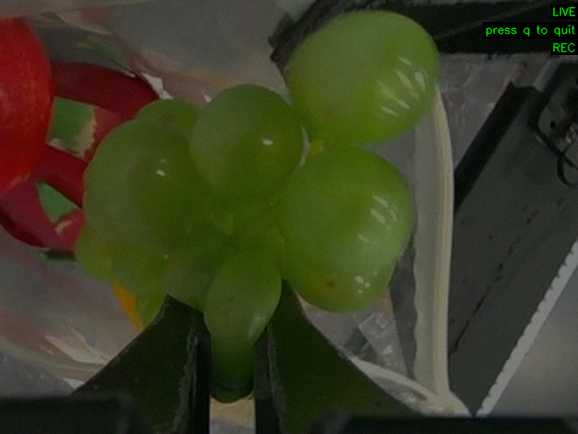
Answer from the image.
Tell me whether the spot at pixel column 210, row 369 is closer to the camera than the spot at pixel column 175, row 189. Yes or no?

yes

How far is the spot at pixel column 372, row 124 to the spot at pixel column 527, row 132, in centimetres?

43.2 cm

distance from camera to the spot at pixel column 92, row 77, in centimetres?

29.4 cm

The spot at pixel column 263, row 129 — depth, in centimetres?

11.1 cm

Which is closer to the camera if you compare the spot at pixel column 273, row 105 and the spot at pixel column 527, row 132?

the spot at pixel column 273, row 105

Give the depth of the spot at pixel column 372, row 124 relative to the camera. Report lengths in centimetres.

11.0 cm

